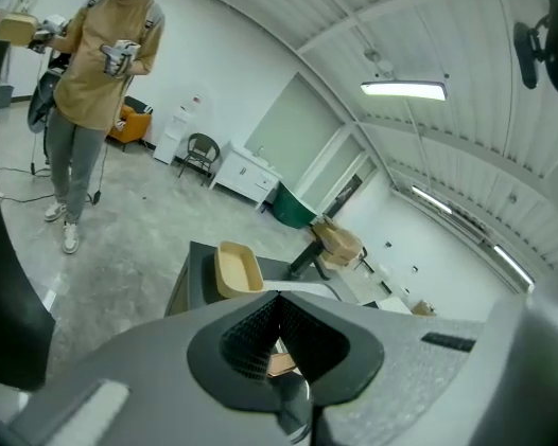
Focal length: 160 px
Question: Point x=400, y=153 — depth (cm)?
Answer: Estimated at 298.0 cm.

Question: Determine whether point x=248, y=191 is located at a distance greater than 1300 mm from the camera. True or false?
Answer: true

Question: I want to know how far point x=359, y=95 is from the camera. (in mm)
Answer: 2277 mm, roughly.

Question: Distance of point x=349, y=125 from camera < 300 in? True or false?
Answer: true

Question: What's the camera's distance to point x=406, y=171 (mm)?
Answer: Looks like 3249 mm.

